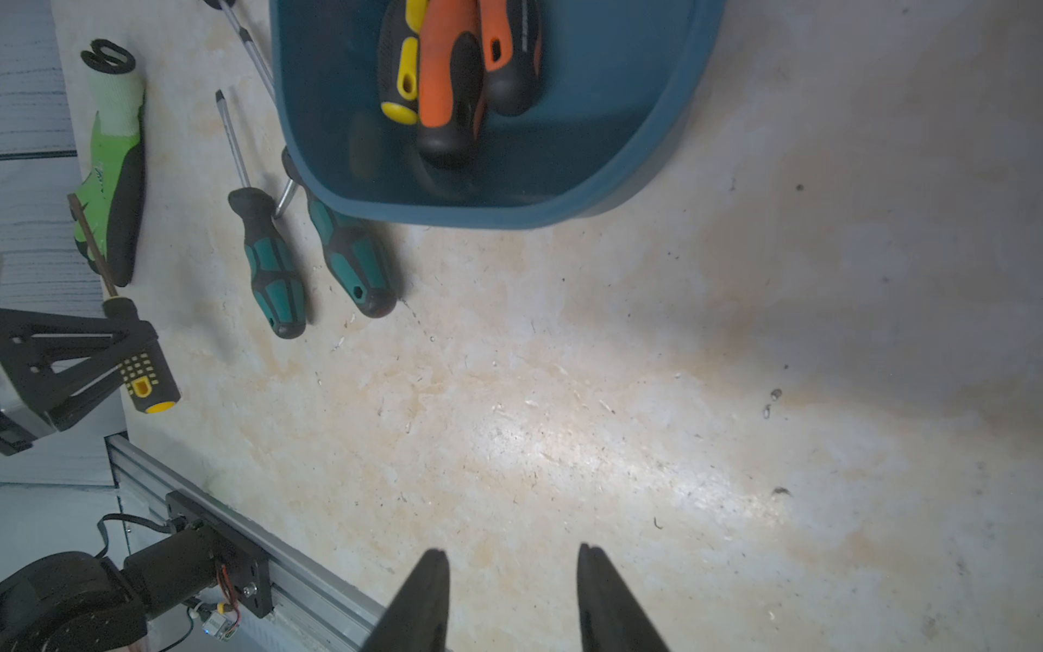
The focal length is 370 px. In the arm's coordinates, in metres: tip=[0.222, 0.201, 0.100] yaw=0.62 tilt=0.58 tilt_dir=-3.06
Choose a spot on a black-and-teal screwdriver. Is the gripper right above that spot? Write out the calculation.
Black-and-teal screwdriver: at (277, 286)
Spot straight below the gripper: (611, 431)
Error right in the picture ≈ -0.219 m
Error up in the picture ≈ 0.059 m
Picture right, in the arm's axes = (cos(yaw), sin(yaw)) = (cos(0.62), sin(0.62)) = (0.814, 0.581)
Picture up, in the arm's axes = (-sin(yaw), cos(yaw)) = (-0.581, 0.814)
Move = error right * picture right + error up * picture up = -0.219 * (0.814, 0.581) + 0.059 * (-0.581, 0.814) = (-0.213, -0.079) m
New position = tip + move = (0.222, 0.201) + (-0.213, -0.079) = (0.009, 0.122) m
Distance to move = sqrt((-0.213)^2 + (-0.079)^2) = 0.227 m
Lined up (within 0.02 m)? 0.227 >= 0.02, so no
